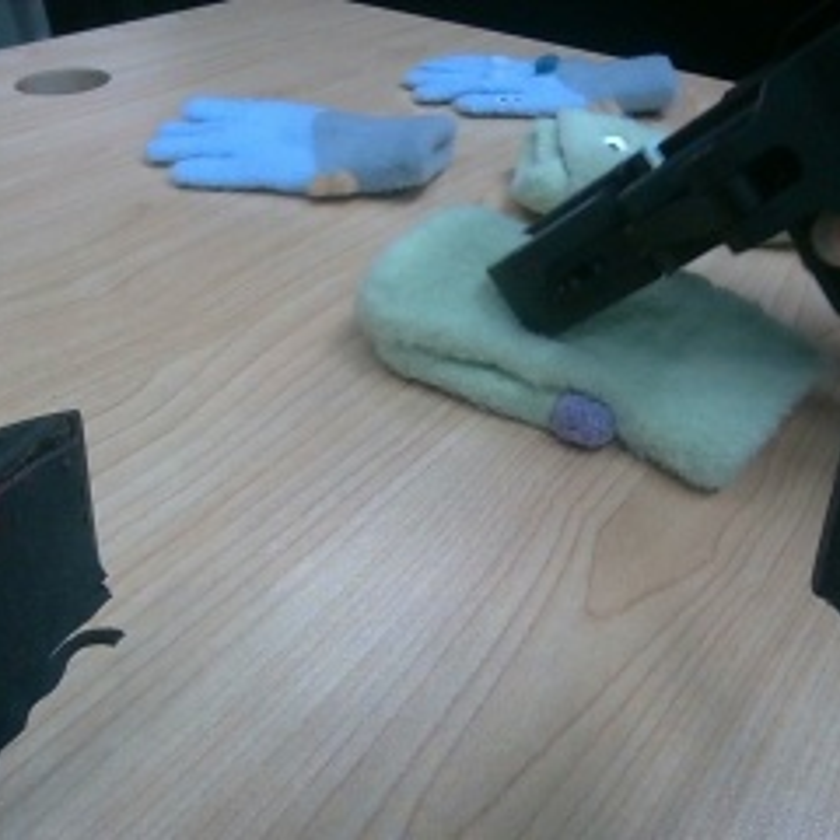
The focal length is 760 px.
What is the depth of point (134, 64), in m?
0.44
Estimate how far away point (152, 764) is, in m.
0.13
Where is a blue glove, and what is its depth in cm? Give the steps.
Location: (246, 145)
Edge pixels: (156, 139), (449, 157)
Span in the image = √((449 - 156)² + (157 - 139)²) = 294 px
Real span ≈ 12.7 cm
Distance from the camera = focal length · real span / span in the image = 760 · 12.7 / 294 = 32.8 cm
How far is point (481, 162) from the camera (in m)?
0.33
